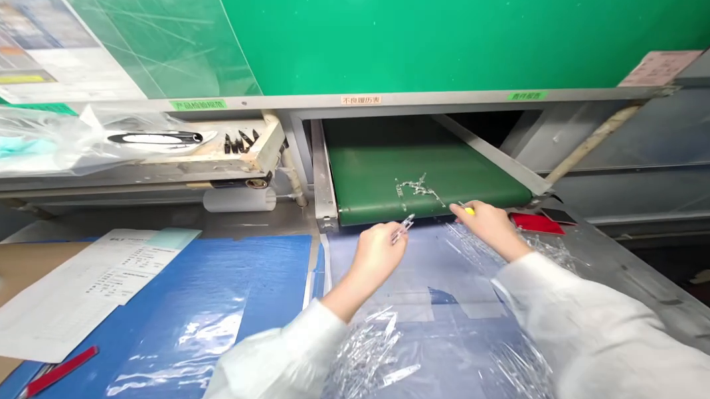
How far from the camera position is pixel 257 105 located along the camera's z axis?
339 millimetres

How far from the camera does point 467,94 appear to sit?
0.358 m

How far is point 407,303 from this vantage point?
0.407 meters

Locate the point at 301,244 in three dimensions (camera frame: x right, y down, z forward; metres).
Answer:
(-0.130, 0.145, 0.518)

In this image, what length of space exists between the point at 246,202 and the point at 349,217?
0.320 metres

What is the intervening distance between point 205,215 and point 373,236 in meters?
0.578

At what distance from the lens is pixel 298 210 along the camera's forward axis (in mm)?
623

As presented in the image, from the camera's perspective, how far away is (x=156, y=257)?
1.638 feet

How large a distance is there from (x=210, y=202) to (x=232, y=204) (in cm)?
5.5

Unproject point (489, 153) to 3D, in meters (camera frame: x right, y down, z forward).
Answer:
(0.354, -0.162, 0.547)

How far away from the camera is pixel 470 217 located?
346 millimetres

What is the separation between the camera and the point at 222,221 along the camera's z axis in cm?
59.4

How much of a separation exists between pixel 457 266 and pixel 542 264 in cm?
21.9

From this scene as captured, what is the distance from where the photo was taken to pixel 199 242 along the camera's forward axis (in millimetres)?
537

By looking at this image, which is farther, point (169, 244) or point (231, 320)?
point (169, 244)

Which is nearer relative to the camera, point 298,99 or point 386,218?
point 298,99

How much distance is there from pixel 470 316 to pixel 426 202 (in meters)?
0.277

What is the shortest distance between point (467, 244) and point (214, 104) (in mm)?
636

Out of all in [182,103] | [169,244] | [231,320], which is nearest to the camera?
[182,103]

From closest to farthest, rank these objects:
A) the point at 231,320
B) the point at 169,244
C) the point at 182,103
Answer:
the point at 182,103 → the point at 231,320 → the point at 169,244

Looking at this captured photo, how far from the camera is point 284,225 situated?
1.887ft

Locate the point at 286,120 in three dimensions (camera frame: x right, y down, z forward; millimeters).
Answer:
(-148, -228, 434)
